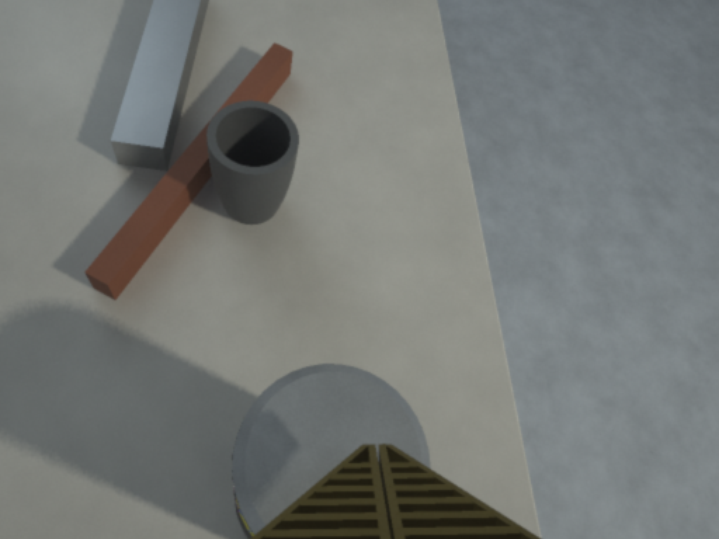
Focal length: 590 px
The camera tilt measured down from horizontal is 63°.
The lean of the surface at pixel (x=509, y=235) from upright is 90°.
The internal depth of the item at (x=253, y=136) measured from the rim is 56 mm.
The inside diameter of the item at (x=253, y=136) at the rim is 39 mm.
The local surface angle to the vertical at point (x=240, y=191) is 3°.
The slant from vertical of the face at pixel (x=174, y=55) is 90°.
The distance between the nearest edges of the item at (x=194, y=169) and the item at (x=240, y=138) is 9 mm.
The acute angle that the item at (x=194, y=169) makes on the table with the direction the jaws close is 62°.
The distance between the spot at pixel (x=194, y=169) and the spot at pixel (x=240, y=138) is 34 mm.
